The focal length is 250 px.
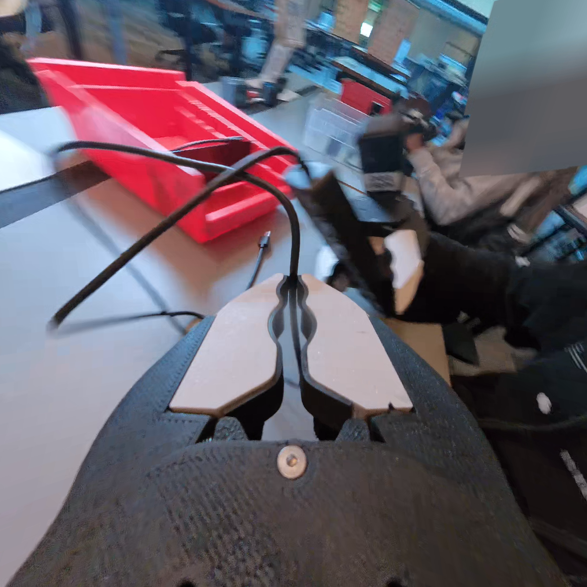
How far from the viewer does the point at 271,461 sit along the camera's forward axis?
0.050 meters

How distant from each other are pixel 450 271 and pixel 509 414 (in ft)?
0.657

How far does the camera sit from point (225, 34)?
3.146 metres

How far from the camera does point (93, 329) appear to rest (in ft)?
0.758

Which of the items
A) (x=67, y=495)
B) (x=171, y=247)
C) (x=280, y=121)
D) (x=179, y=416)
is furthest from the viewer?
(x=280, y=121)

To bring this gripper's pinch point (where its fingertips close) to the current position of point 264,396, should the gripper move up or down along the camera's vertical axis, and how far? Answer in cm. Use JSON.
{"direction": "down", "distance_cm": 3.8}

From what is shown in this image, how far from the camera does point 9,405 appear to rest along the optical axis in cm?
18.0

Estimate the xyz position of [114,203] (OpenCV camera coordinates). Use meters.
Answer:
(-0.245, -0.123, 0.336)

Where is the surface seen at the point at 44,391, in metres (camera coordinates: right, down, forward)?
(-0.194, 0.076, 0.192)

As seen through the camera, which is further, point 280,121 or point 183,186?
point 280,121

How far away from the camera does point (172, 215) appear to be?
130 millimetres

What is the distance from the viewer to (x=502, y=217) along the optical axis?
0.839 meters

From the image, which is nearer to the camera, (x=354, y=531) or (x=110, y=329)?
(x=354, y=531)

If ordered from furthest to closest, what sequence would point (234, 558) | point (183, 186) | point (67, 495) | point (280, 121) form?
point (280, 121)
point (183, 186)
point (67, 495)
point (234, 558)

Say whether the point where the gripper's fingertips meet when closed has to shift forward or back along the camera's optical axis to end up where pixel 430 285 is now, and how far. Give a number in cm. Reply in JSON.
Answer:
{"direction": "forward", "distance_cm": 25.4}

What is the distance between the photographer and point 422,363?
76 millimetres

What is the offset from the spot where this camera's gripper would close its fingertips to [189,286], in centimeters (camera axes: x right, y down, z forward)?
(-12.5, 0.0, 15.1)

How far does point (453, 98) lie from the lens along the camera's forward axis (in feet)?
9.720

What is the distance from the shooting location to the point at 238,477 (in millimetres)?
47

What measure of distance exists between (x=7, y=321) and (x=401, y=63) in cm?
577.4

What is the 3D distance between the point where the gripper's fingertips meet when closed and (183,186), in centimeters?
21.9

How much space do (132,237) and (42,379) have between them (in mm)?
182

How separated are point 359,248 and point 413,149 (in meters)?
0.895

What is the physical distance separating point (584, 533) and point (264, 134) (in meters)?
0.576

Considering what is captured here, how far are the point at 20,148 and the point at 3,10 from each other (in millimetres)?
147

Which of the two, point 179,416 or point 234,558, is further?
point 179,416

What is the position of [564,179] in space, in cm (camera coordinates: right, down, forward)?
(82.2, -34.6, 74.8)
